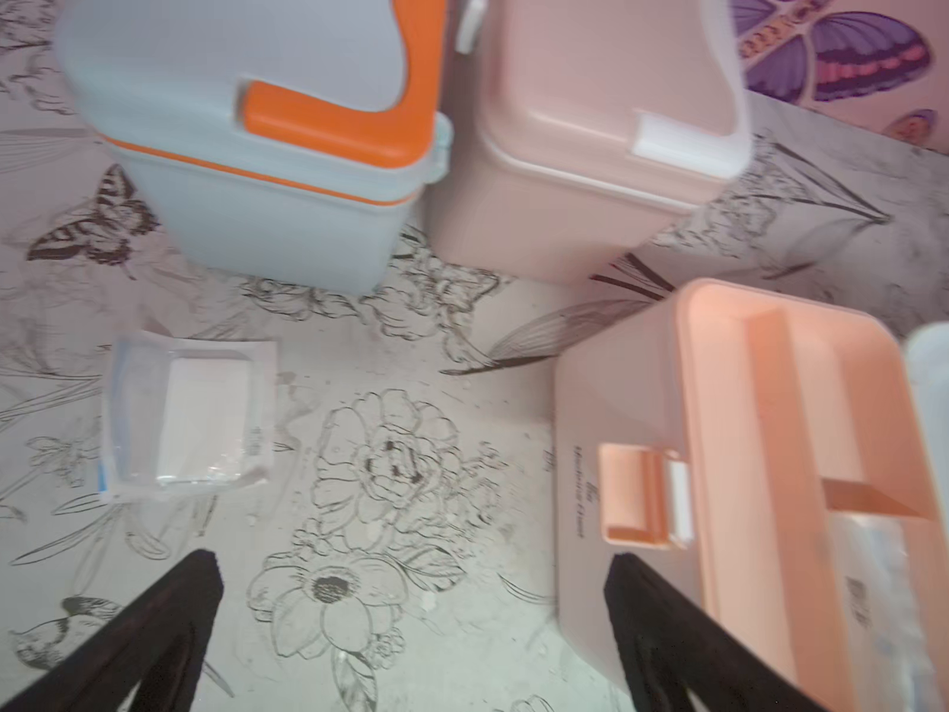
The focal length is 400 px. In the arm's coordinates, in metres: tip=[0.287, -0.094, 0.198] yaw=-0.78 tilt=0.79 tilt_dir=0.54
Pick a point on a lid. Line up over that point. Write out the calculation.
Lid: at (290, 90)
Going straight down, the gripper lands at: (349, 512)
Gap right in the picture ≈ -0.042 m
Gap up in the picture ≈ 0.159 m
Picture right, in the arm's axes = (cos(yaw), sin(yaw)) = (cos(-0.78), sin(-0.78)) = (0.711, -0.703)
Picture up, in the arm's axes = (-sin(yaw), cos(yaw)) = (0.703, 0.711)
Move = gap right × picture right + gap up × picture up = -0.042 × (0.711, -0.703) + 0.159 × (0.703, 0.711) = (0.082, 0.143) m
Goal = tip + move = (0.287, -0.094) + (0.082, 0.143) = (0.369, 0.049) m
Length of the move = √(0.082² + 0.143²) = 0.165 m
Lined up already (within 0.02 m)? 0.165 ≥ 0.02, so no
